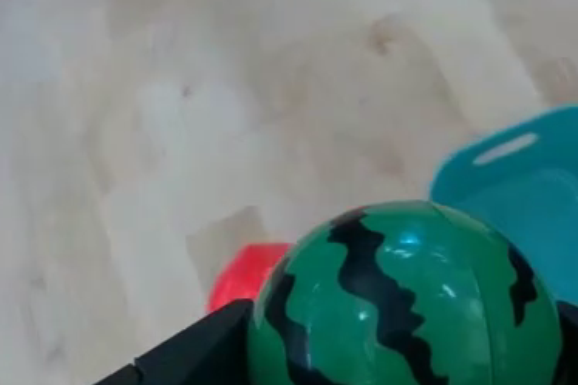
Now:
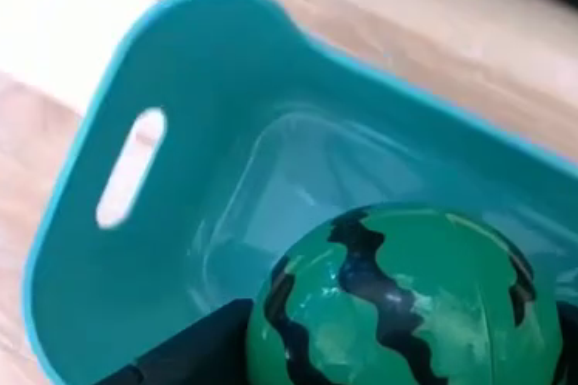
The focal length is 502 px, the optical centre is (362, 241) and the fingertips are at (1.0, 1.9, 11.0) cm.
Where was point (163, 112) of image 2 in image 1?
[536, 136]
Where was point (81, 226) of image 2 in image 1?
[463, 163]
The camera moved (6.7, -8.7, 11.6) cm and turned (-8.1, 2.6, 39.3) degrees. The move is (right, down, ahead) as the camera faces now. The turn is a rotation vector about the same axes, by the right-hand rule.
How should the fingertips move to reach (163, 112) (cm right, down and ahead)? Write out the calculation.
In image 1: (536, 136)
Lens distortion: small
Without the rotation = (536, 136) rotated by (8.1, -2.6, -39.3) degrees = (387, -18)
Disparity in x = 387 − 163 = 224 px
Pixels from centre = 387 − 362 = 25 px
Depth = (focal length × move right − pixels from centre × move ahead) ÷ disparity = (502 × 6.7 − 25 × 11.6) ÷ 224 = (3363.4 − 290) ÷ 224 = 3073.4 ÷ 224 = 13.7 cm
Right of the camera = (x − centre x) × depth ÷ focal length = (163 − 362) × 13.7 ÷ 502 = -5.4 cm
Down from the camera = (y − centre y) × depth ÷ focal length = (112 − 241) × 13.7 ÷ 502 = -3.5 cm
Offset = (right, down, depth) − fingertips = (-5.4, -3.5, 13.7) − (1.0, 1.9, 11.0) = (-6.4, -5.4, 2.7) cm
Would the fingertips close on that exact spot? no
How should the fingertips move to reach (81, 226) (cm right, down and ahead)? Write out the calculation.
In image 1: (463, 163)
Lens distortion: small
Without the rotation = (463, 163) rotated by (8.1, -2.6, -39.3) degrees = (346, 53)
Disparity in x = 346 − 81 = 265 px
Pixels from centre = 346 − 362 = -16 px
Depth = (focal length × move right − pixels from centre × move ahead) ÷ disparity = (502 × 6.7 − (-16) × 11.6) ÷ 265 = (3363.4 − (-185.6)) ÷ 265 = 3549 ÷ 265 = 13.4 cm
Right of the camera = (x − centre x) × depth ÷ focal length = (81 − 362) × 13.4 ÷ 502 = -7.5 cm
Down from the camera = (y − centre y) × depth ÷ focal length = (226 − 241) × 13.4 ÷ 502 = -0.4 cm
Offset = (right, down, depth) − fingertips = (-7.5, -0.4, 13.4) − (1.0, 1.9, 11.0) = (-8.5, -2.3, 2.4) cm
Would the fingertips close on that exact spot? no
